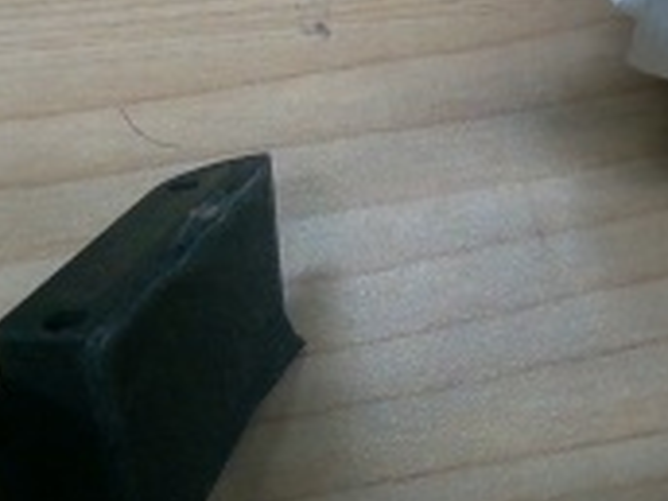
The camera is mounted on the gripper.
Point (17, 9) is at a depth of 15.7 centimeters.
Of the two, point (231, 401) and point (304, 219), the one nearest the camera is point (231, 401).
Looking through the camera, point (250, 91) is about 14.5 centimeters away.
